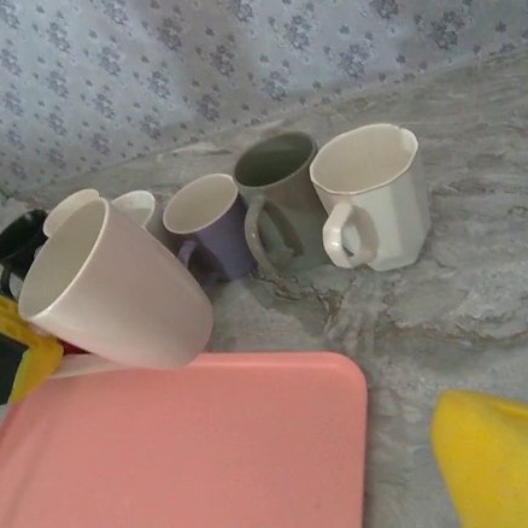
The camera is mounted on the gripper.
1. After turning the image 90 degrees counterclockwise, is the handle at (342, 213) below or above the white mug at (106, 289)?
Above
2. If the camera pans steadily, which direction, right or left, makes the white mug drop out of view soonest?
Right
